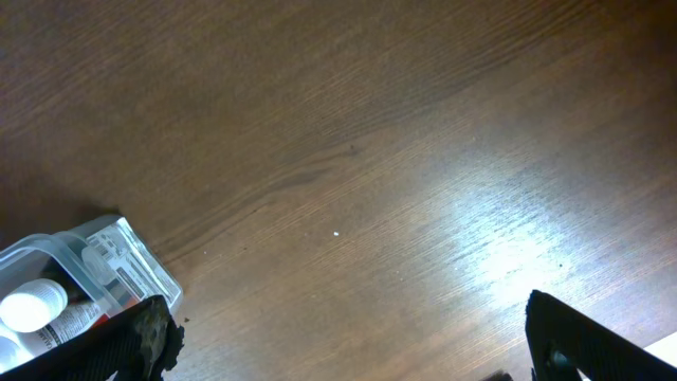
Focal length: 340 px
[request] The white cap at <34, 305> is on the left or the right of the end effector? Tell me briefly.
[reply] left
[request] How far in the gripper's pointing direction does the white cap at <34, 305> lie beyond the fingertips? Give it in m. Tell me briefly.
[reply] 0.097 m in the pointing direction.
